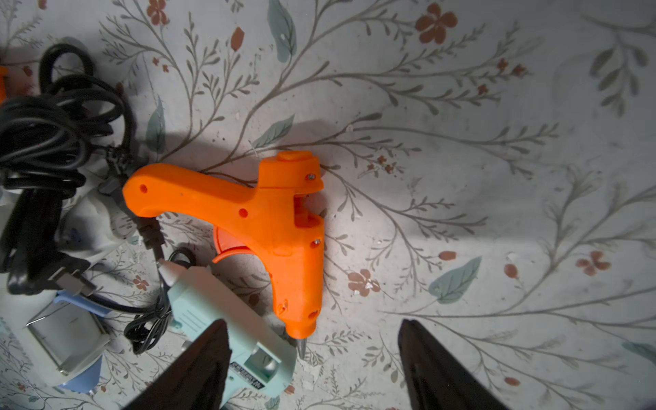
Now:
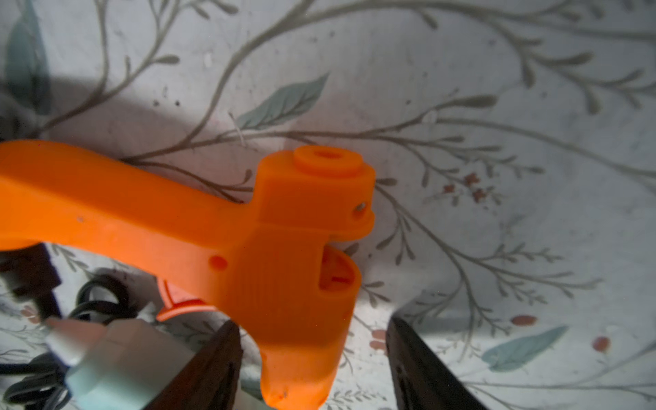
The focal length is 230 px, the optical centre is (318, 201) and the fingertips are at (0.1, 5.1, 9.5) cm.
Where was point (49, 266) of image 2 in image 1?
[160, 232]
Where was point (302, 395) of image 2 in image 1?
[297, 306]
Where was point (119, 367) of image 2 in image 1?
[194, 286]
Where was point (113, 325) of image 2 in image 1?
[190, 268]
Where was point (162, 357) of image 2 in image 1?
[216, 288]
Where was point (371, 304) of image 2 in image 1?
[343, 252]
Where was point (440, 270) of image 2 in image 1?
[380, 221]
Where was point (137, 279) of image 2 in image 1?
[201, 248]
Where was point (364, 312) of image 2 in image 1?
[340, 259]
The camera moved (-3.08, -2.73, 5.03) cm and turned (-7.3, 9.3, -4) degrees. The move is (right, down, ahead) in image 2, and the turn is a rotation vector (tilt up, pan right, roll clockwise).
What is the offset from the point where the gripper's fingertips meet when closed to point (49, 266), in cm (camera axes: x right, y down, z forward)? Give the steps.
In image 1: (160, 232)
Lens distortion: small
Without the rotation = (160, 232) rotated by (7.3, -9.3, 4) degrees = (98, 191)
Shift in y = 191 - 266 = -75 px
Pixels from centre = 191 - 201 = -10 px
Depth = (focal length * move down - pixels from centre * move ahead) / shift = (230 * (-2.73) - (-10) * 5.03) / (-75) = (-627.9 - (-50.3)) / (-75) = -577.6 / (-75) = 7.7 cm
Right of the camera = (x - centre x) * depth / focal length = (49 - 318) * 7.7 / 230 = -9.0 cm
Down from the camera = (y - centre y) * depth / focal length = (266 - 201) * 7.7 / 230 = 2.2 cm
Offset = (right, down, depth) - fingertips = (-9.0, 2.2, 7.7) - (0.1, 5.1, 9.5) = (-9.1, -2.9, -1.8) cm
Between the fingers? no
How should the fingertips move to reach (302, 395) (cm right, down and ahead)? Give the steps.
In image 1: (297, 306)
Lens distortion: small
Without the rotation = (297, 306) rotated by (7.3, -9.3, 4) degrees = (254, 272)
Shift in y = 272 - 395 = -123 px
Pixels from centre = 272 - 201 = 71 px
Depth = (focal length * move down - pixels from centre * move ahead) / shift = (230 * (-2.73) - 71 * 5.03) / (-123) = (-627.9 - 357.13) / (-123) = -985.03 / (-123) = 8.0 cm
Right of the camera: about -0.5 cm
Down from the camera: about 6.3 cm
Offset = (right, down, depth) - fingertips = (-0.5, 6.3, 8.0) - (0.1, 5.1, 9.5) = (-0.6, 1.2, -1.5) cm
Between the fingers? yes
